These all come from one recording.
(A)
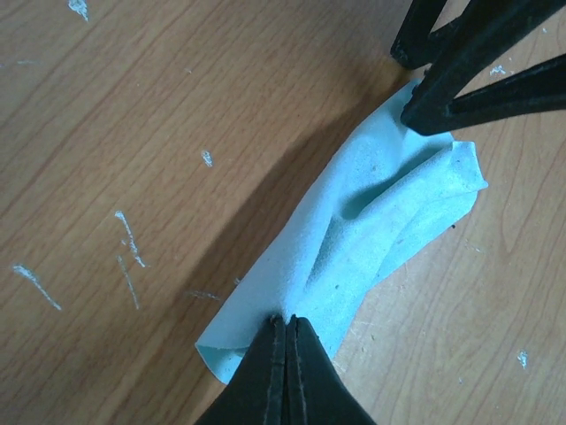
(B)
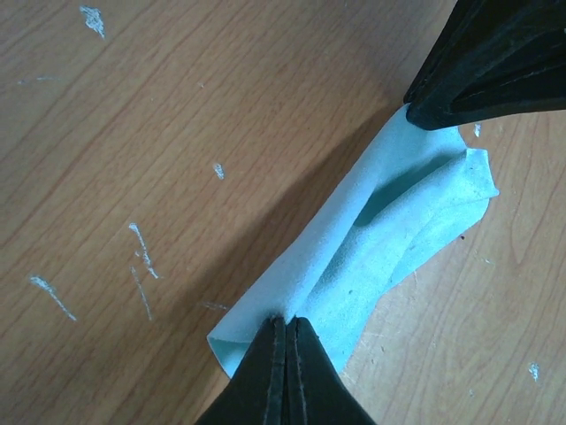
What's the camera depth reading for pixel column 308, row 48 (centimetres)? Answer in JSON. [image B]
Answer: {"answer_cm": 14.4}
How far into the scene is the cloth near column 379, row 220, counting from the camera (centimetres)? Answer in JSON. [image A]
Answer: {"answer_cm": 12.8}
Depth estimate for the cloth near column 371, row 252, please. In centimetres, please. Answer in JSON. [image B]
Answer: {"answer_cm": 12.9}
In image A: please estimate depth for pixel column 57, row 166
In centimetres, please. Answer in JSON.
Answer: {"answer_cm": 11.2}
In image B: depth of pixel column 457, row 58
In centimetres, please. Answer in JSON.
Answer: {"answer_cm": 11.1}
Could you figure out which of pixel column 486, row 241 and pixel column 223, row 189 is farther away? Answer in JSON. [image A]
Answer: {"answer": "pixel column 486, row 241"}
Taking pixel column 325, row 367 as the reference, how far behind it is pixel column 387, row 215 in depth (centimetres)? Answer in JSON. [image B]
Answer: {"answer_cm": 6.8}
